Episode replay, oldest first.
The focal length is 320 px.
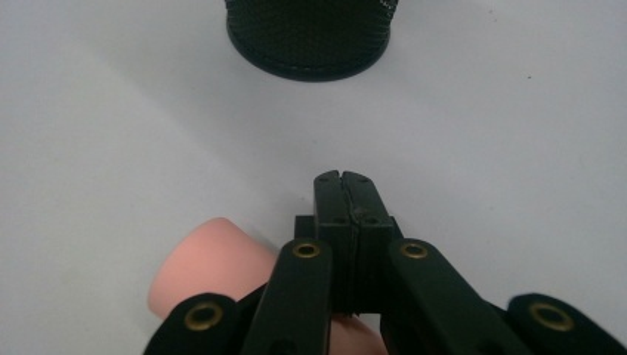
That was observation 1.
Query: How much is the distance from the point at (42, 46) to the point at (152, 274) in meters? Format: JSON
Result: {"value_m": 0.126}
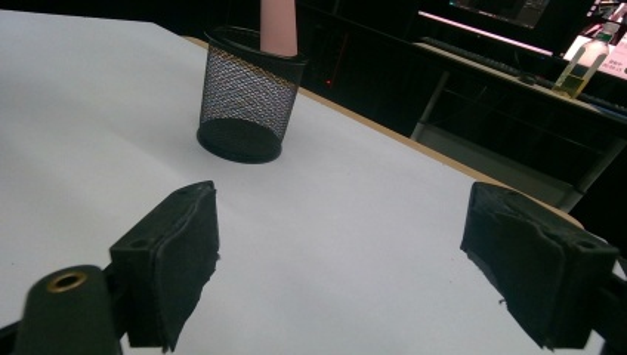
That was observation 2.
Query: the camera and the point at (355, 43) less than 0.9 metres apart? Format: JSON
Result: {"value": false}
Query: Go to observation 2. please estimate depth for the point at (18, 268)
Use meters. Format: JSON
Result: {"value_m": 0.153}
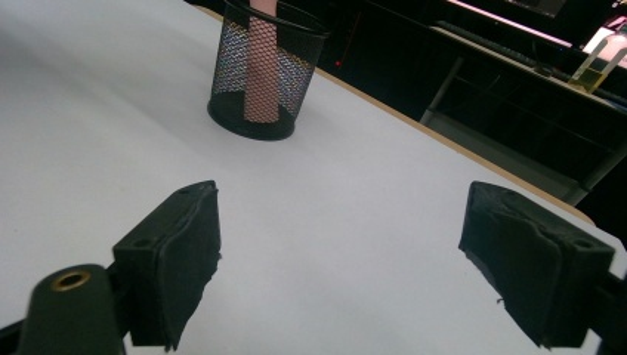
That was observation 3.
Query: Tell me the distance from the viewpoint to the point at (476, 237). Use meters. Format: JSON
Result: {"value_m": 0.087}
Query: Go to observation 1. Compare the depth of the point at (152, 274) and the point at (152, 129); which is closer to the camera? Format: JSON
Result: {"value": "point at (152, 274)"}
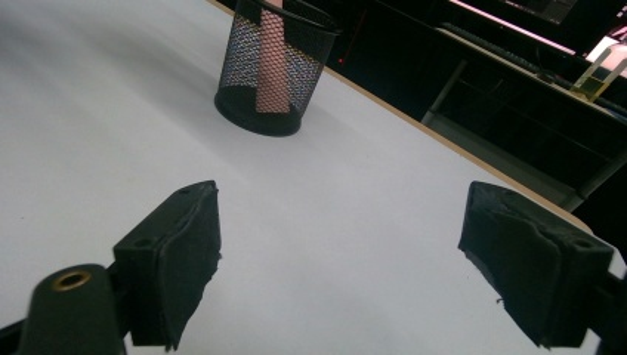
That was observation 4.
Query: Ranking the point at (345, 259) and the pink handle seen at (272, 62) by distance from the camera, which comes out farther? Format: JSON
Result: {"value": "pink handle seen at (272, 62)"}
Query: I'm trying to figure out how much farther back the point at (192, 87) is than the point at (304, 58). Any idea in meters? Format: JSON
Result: {"value_m": 0.049}
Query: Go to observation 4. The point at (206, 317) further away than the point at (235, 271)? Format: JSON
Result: {"value": false}
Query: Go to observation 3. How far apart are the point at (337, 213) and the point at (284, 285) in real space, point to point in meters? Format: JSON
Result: {"value_m": 0.078}
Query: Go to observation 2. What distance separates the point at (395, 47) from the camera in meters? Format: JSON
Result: {"value_m": 1.116}
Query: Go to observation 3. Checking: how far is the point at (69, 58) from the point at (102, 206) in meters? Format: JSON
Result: {"value_m": 0.195}
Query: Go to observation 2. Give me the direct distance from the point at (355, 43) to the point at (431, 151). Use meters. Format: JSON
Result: {"value_m": 1.436}
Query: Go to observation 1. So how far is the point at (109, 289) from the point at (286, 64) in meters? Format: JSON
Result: {"value_m": 0.109}
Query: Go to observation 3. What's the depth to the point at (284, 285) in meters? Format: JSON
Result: {"value_m": 0.169}
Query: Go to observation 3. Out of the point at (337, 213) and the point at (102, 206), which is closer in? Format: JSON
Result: {"value": "point at (102, 206)"}
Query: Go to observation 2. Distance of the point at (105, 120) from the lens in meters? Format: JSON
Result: {"value_m": 0.284}
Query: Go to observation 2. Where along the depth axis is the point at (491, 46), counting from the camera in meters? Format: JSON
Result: {"value_m": 1.408}
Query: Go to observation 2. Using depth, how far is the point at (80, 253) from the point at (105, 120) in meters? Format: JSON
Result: {"value_m": 0.159}
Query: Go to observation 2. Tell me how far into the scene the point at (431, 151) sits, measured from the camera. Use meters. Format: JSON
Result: {"value_m": 0.521}
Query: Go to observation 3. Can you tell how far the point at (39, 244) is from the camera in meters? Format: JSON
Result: {"value_m": 0.144}
